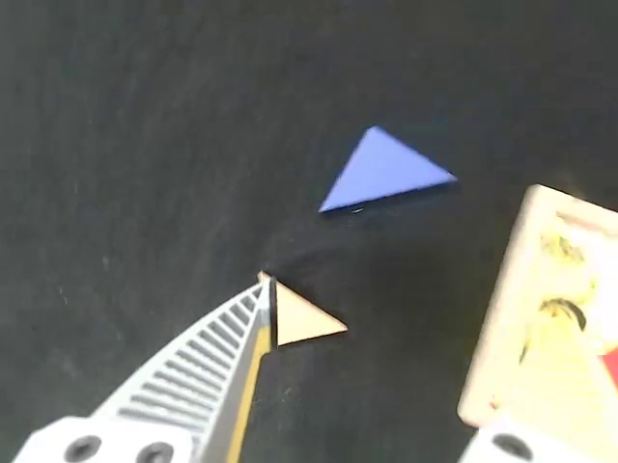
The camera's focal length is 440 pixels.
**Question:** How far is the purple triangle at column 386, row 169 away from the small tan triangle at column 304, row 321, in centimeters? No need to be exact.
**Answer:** Somewhere around 8 centimeters.

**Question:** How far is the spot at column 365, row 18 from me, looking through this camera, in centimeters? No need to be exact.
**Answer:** About 22 centimeters.

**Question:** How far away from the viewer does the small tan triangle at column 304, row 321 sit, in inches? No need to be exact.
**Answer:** The small tan triangle at column 304, row 321 sits about 8 inches away.

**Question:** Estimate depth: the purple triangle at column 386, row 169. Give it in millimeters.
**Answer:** The camera is 214 millimeters from the purple triangle at column 386, row 169.

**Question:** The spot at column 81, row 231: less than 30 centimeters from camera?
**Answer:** Yes.

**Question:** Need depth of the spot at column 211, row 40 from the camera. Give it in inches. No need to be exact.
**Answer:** Depth: 9 inches.

